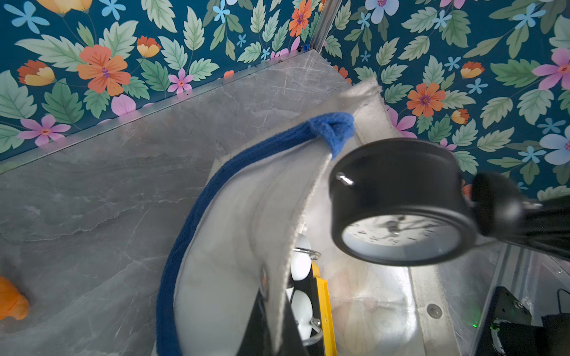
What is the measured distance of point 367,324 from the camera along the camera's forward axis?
0.757 ft

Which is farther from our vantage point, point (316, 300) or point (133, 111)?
point (133, 111)

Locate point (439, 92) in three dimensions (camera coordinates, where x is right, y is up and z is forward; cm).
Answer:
(43.6, 21.8, 52.8)

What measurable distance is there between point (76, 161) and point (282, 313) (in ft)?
1.45

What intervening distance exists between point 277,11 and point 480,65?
49.0cm

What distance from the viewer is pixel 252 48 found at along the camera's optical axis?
52.0 centimetres

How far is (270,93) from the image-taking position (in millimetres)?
517

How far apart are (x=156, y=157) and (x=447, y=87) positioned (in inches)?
27.75

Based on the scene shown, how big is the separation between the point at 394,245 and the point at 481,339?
0.43 metres

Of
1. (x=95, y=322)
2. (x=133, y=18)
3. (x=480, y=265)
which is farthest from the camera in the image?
(x=480, y=265)

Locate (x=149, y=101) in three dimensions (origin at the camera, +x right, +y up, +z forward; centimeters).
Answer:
(-27.2, 15.9, 42.7)

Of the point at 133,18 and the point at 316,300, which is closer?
the point at 316,300

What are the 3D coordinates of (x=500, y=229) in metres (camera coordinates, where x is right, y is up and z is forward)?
(0.131, -0.027, 0.115)

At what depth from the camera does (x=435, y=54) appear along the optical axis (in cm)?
49.7

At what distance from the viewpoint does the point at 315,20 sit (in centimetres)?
60.9

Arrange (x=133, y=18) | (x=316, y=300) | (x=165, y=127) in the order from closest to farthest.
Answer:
(x=316, y=300), (x=133, y=18), (x=165, y=127)

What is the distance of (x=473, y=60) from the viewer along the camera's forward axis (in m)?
0.46

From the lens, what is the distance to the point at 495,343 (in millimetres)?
351

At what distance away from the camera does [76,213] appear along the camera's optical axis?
0.995 feet

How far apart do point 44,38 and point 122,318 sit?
0.37 m

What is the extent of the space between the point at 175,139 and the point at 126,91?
12.3 cm

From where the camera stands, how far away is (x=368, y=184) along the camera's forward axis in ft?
0.38

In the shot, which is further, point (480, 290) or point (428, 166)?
point (480, 290)
